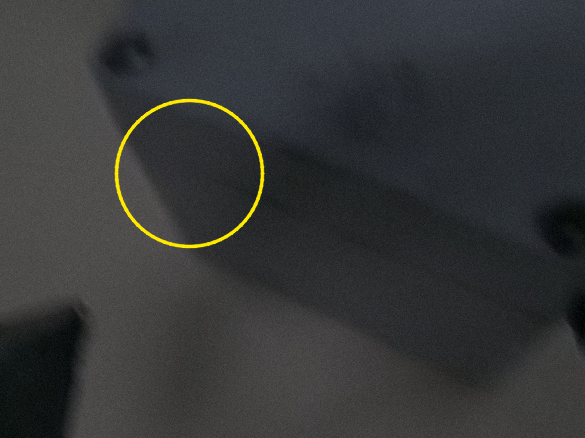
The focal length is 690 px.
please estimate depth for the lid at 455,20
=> 9.0cm.
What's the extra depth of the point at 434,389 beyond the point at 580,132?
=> 4.2cm.
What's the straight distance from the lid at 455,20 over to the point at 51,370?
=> 6.8cm.
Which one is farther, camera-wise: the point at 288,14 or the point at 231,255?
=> The point at 231,255.
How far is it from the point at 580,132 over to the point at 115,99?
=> 5.7cm.
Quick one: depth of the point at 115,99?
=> 9.1cm.
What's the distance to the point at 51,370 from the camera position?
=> 8.7cm.
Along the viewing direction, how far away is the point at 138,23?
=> 9.6cm.
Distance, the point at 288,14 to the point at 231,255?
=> 4.6cm.
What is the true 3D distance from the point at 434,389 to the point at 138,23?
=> 7.9cm.
